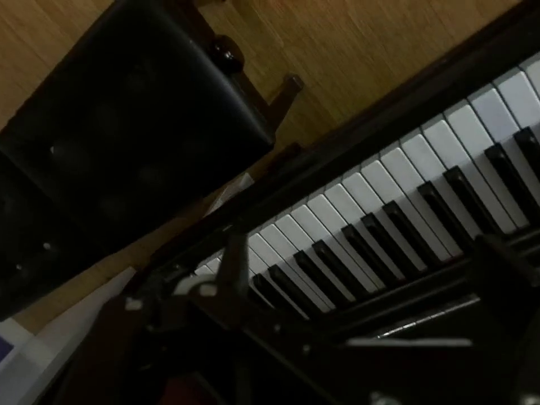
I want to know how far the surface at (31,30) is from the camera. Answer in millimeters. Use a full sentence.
The z-distance from the camera to the surface at (31,30) is 1245 mm.
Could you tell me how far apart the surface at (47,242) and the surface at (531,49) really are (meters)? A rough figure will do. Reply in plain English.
Straight-line distance, the surface at (47,242) to the surface at (531,49): 0.99 m.
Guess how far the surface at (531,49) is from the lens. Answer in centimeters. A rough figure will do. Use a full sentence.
The distance from the camera to the surface at (531,49) is 35 cm.
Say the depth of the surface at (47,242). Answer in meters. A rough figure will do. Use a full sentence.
The surface at (47,242) appears at a camera distance of 0.97 m.
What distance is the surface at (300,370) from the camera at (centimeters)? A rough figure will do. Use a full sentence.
From the viewpoint of this photo, the surface at (300,370) is 8 cm away.
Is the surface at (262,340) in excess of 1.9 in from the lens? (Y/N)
Y.
